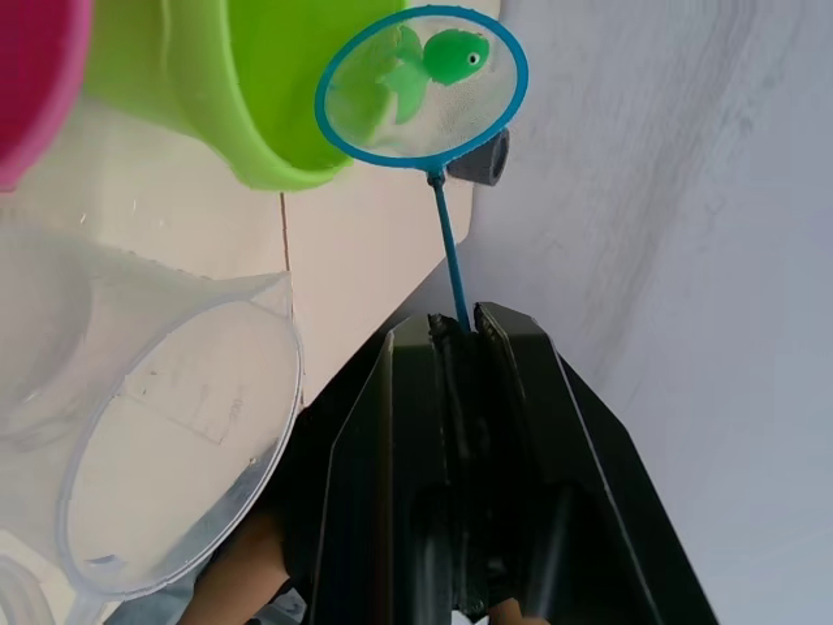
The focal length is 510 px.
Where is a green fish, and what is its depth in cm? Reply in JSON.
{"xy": [450, 56], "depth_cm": 17.9}
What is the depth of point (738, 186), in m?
0.593
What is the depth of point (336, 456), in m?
0.063
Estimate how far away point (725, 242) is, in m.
0.630
